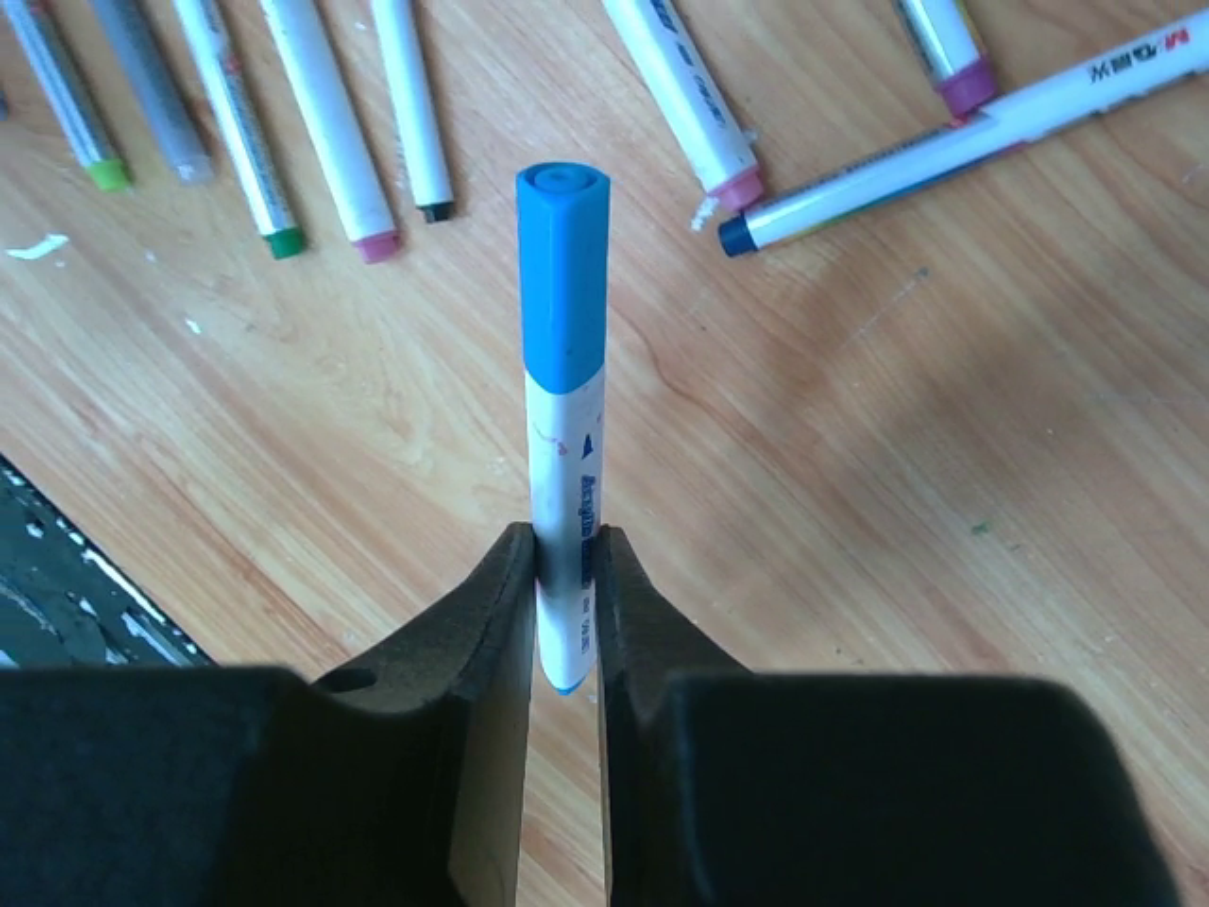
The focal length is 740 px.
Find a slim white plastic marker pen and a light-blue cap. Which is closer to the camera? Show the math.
Slim white plastic marker pen: at (371, 222), depth: about 20.2 cm
Light-blue cap: at (560, 197), depth: about 9.0 cm
Depths: 9.0 < 20.2
Closer to the camera: light-blue cap
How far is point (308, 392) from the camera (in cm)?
24.5
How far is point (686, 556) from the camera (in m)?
0.218
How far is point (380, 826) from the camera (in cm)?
5.1
